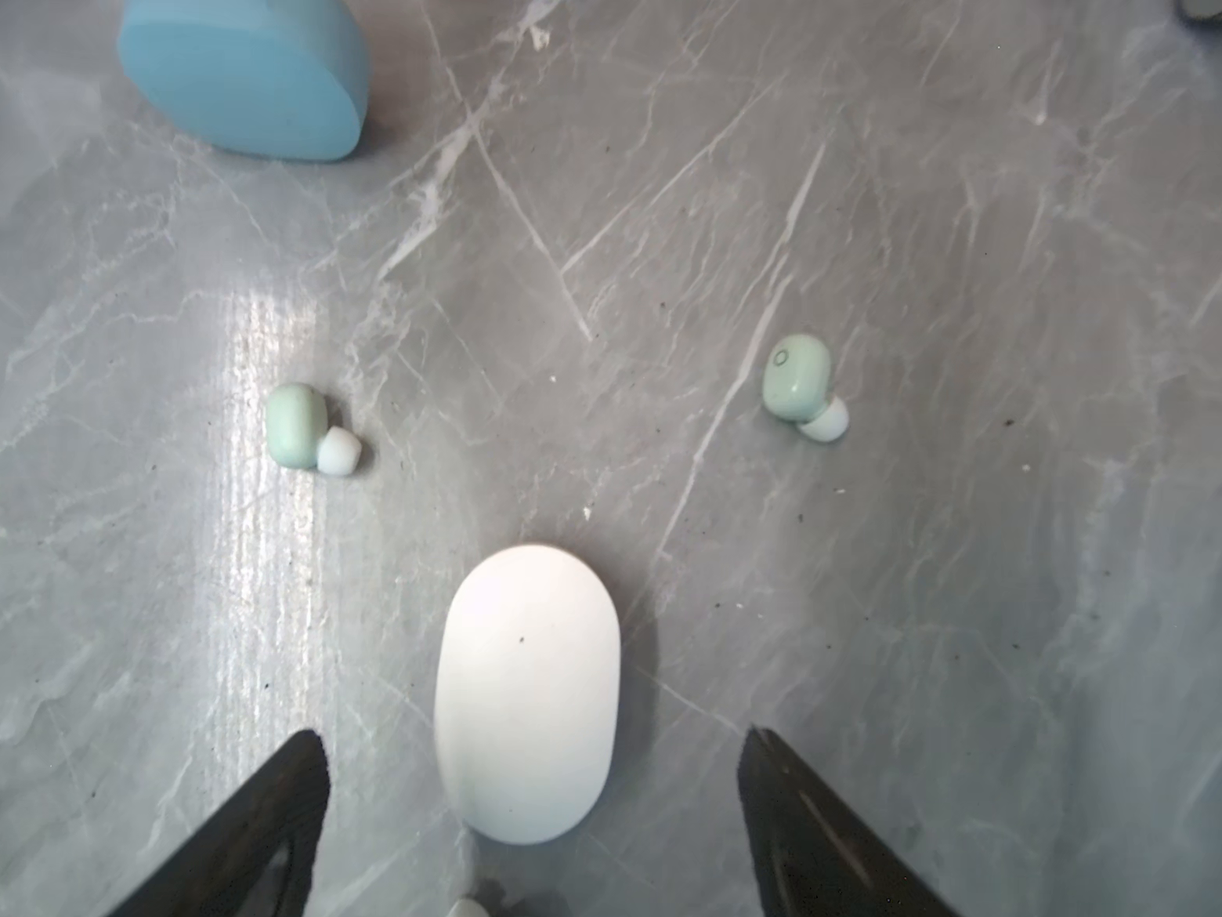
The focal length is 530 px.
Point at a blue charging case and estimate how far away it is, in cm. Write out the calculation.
Pixel: (254, 73)
Edges: (131, 80), (369, 80)
Size in the image = 369 - 131 = 238 px
Physical size ≈ 5.9 cm
Distance from the camera = focal length × physical size / size in the image = 530 × 5.9 / 238 = 13.1 cm
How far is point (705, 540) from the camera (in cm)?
14.4
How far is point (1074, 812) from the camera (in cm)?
13.5
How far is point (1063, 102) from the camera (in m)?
0.159
